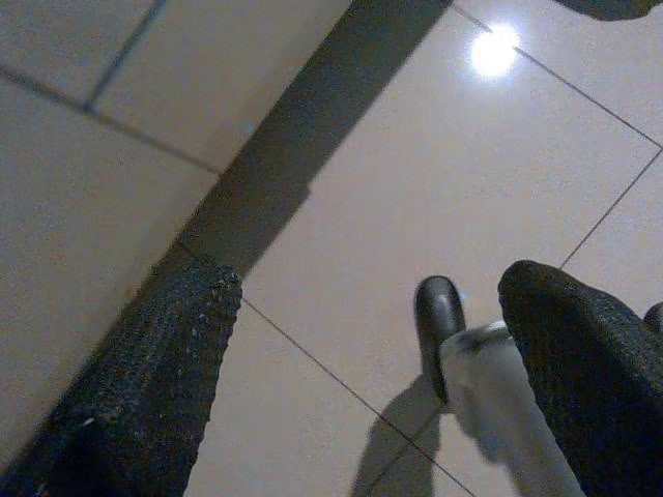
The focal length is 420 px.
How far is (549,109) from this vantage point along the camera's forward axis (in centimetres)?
61.8

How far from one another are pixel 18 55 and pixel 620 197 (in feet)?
2.280

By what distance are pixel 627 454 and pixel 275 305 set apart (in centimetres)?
62.5

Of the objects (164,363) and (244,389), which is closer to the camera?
(164,363)

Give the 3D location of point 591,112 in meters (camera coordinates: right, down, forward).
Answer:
(0.376, -0.199, 0.611)

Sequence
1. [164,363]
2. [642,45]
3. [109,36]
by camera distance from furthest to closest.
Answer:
[642,45], [109,36], [164,363]

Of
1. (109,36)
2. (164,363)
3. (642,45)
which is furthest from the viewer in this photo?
(642,45)

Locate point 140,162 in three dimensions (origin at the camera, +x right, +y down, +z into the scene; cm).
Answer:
(-17.6, -7.9, 38.4)

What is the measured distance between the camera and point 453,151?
633 mm

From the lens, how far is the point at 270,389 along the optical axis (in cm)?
67.0

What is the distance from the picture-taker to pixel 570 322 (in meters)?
0.077

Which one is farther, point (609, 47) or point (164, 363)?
point (609, 47)

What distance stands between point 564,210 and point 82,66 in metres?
0.607

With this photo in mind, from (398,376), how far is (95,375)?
610mm

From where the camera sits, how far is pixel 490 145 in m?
0.626

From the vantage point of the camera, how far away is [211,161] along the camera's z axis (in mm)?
487

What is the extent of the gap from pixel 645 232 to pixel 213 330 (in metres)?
0.694

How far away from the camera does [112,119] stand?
0.322 m

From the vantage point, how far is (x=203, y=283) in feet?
0.289

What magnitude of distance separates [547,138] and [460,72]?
0.161 meters

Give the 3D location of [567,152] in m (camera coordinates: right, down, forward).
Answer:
(0.342, -0.140, 0.614)

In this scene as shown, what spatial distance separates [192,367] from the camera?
76 millimetres

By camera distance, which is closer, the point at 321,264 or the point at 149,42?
the point at 149,42
